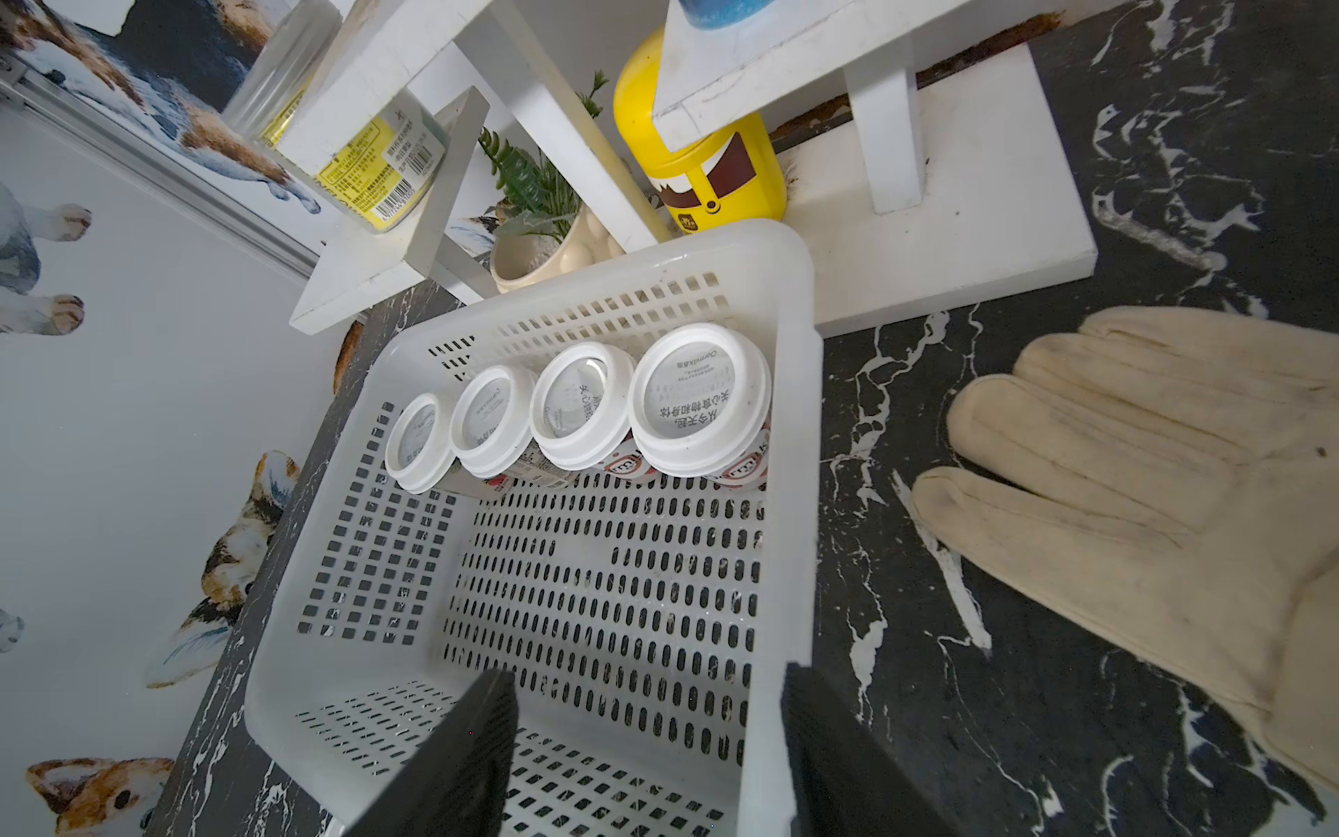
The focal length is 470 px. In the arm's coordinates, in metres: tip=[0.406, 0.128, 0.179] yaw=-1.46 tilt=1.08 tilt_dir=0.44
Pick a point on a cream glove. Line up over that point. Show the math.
Cream glove: at (1160, 423)
Going straight down, the gripper lands at: (755, 699)
Offset right in the image ≈ 0.144 m
Offset up in the image ≈ 0.092 m
Image right, in the arm's axes = (cos(yaw), sin(yaw)) = (cos(-1.46), sin(-1.46)) = (0.111, -0.994)
Image up, in the arm's axes = (-sin(yaw), cos(yaw)) = (0.994, 0.111)
Move = offset right × image right + offset up × image up = 0.144 × (0.111, -0.994) + 0.092 × (0.994, 0.111) = (0.107, -0.133) m
Goal = tip + move = (0.406, 0.128) + (0.107, -0.133) = (0.513, -0.005) m
Distance to move = √(0.107² + (-0.133)²) = 0.171 m
Lined up to begin with (within 0.02 m)? 0.171 ≥ 0.02, so no
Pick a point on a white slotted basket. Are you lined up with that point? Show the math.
White slotted basket: at (634, 594)
Going straight down, the gripper lands at: (755, 699)
Offset right in the image ≈ -0.110 m
Offset up in the image ≈ 0.057 m
Image right, in the arm's axes = (cos(yaw), sin(yaw)) = (cos(-1.46), sin(-1.46)) = (0.111, -0.994)
Image up, in the arm's axes = (-sin(yaw), cos(yaw)) = (0.994, 0.111)
Move = offset right × image right + offset up × image up = -0.110 × (0.111, -0.994) + 0.057 × (0.994, 0.111) = (0.044, 0.116) m
Goal = tip + move = (0.406, 0.128) + (0.044, 0.116) = (0.450, 0.244) m
Distance to move = √(0.044² + 0.116²) = 0.124 m
Lined up (within 0.02 m)? 0.124 ≥ 0.02, so no
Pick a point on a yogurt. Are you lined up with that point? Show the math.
Yogurt: at (579, 405)
Going straight down, the gripper lands at: (755, 699)
Offset right in the image ≈ -0.100 m
Offset up in the image ≈ 0.141 m
Image right, in the arm's axes = (cos(yaw), sin(yaw)) = (cos(-1.46), sin(-1.46)) = (0.111, -0.994)
Image up, in the arm's axes = (-sin(yaw), cos(yaw)) = (0.994, 0.111)
Move = offset right × image right + offset up × image up = -0.100 × (0.111, -0.994) + 0.141 × (0.994, 0.111) = (0.129, 0.115) m
Goal = tip + move = (0.406, 0.128) + (0.129, 0.115) = (0.535, 0.243) m
Distance to move = √(0.129² + 0.115²) = 0.173 m
Lined up (within 0.02 m)? 0.173 ≥ 0.02, so no
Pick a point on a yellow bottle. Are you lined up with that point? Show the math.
Yellow bottle: at (718, 181)
Going straight down, the gripper lands at: (755, 699)
Offset right in the image ≈ 0.000 m
Offset up in the image ≈ 0.250 m
Image right, in the arm's axes = (cos(yaw), sin(yaw)) = (cos(-1.46), sin(-1.46)) = (0.111, -0.994)
Image up, in the arm's axes = (-sin(yaw), cos(yaw)) = (0.994, 0.111)
Move = offset right × image right + offset up × image up = 0.000 × (0.111, -0.994) + 0.250 × (0.994, 0.111) = (0.248, 0.028) m
Goal = tip + move = (0.406, 0.128) + (0.248, 0.028) = (0.654, 0.156) m
Distance to move = √(0.248² + 0.028²) = 0.250 m
Lined up (within 0.02 m)? 0.250 ≥ 0.02, so no
